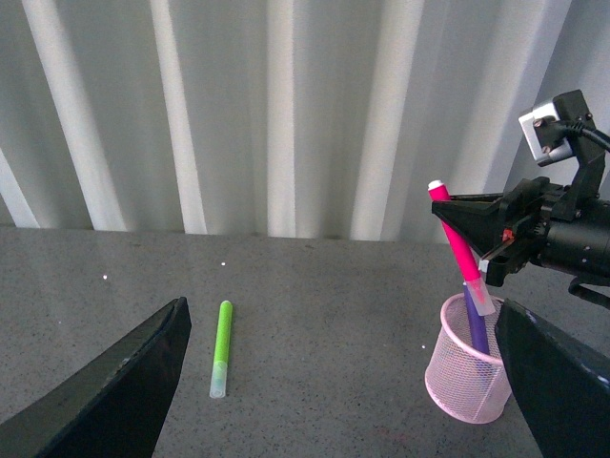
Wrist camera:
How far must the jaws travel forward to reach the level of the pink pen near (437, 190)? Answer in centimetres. 20.4
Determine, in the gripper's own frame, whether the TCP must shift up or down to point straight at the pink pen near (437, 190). down
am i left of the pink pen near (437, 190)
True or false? true
